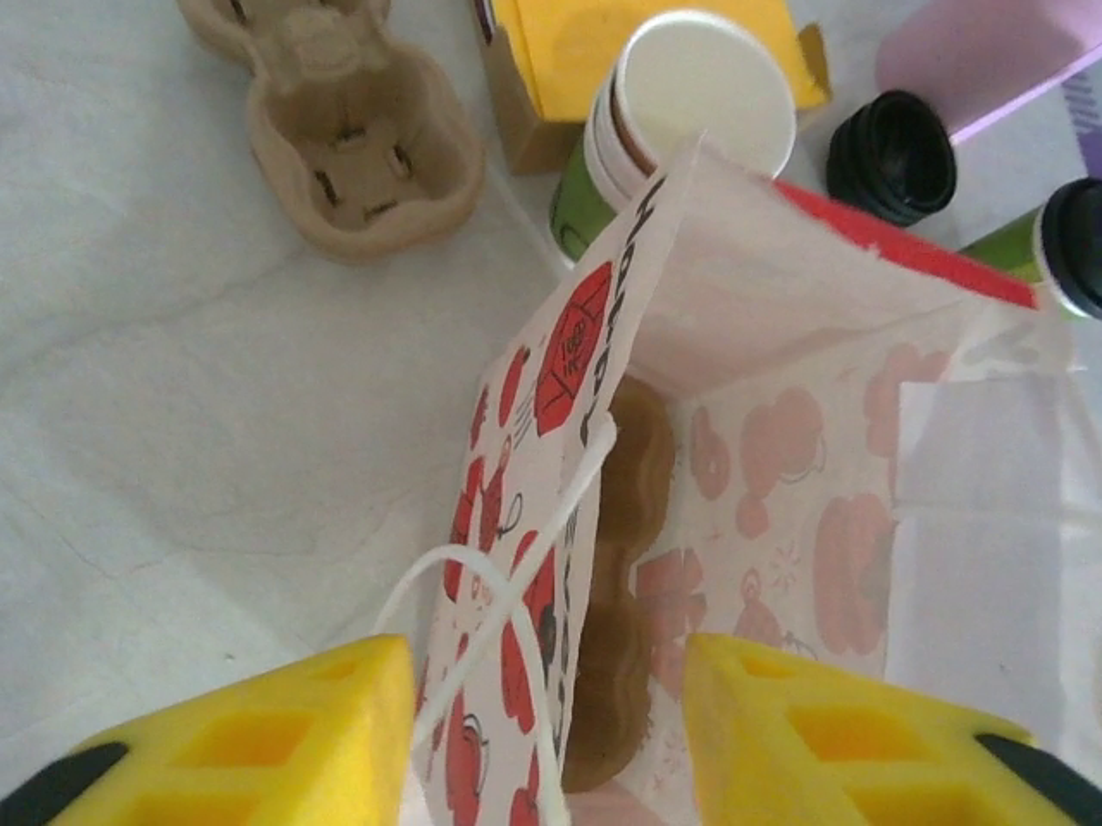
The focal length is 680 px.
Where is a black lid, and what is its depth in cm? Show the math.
Position in the image: (891, 157)
Edges: (835, 129), (956, 183)
Size in the image = √((956 − 835)² + (183 − 129)²) = 133 px
Actual size ≈ 9.4 cm
Distance = focal length × actual size ÷ size in the image = 680 × 9.4 ÷ 133 = 48.1 cm
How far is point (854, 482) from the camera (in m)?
0.24
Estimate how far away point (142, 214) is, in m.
0.35
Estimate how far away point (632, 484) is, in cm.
36.8
